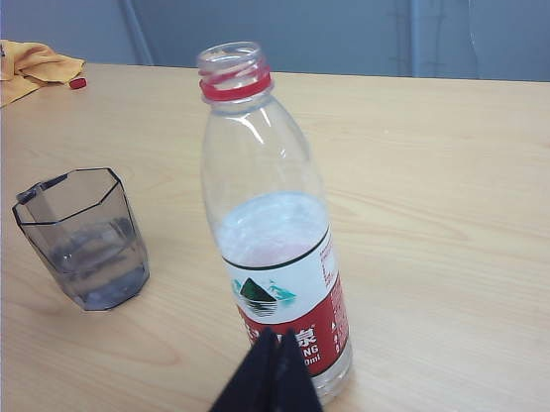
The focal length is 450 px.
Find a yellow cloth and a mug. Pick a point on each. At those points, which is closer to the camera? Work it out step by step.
Yellow cloth: pixel (36, 64), depth ≈ 99.2 cm
Mug: pixel (84, 239), depth ≈ 34.5 cm
Compare the depths: 34.5 < 99.2
Answer: mug
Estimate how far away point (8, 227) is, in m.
0.52
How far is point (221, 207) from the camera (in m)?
0.21
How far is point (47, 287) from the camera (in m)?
0.42
